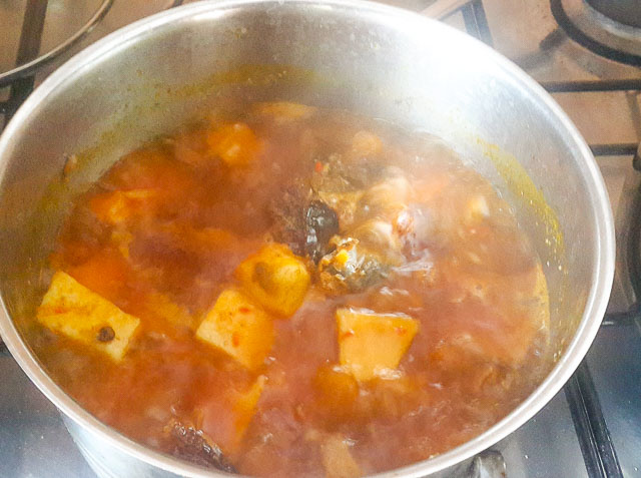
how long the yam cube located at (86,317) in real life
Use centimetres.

approx. 3.8 cm

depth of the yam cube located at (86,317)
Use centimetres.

approx. 38.4 cm

